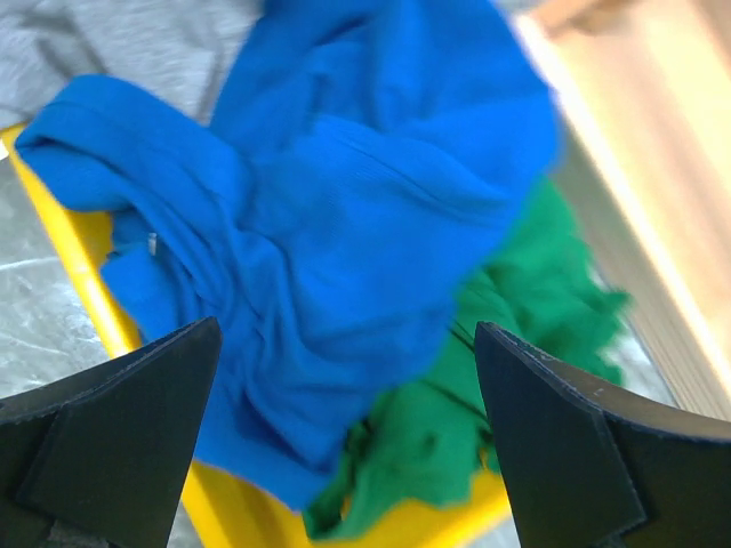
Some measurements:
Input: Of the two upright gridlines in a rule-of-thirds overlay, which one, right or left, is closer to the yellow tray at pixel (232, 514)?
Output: left
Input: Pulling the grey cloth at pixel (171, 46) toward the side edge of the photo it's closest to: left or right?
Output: left
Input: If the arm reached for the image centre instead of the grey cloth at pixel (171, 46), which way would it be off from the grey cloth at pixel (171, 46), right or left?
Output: right
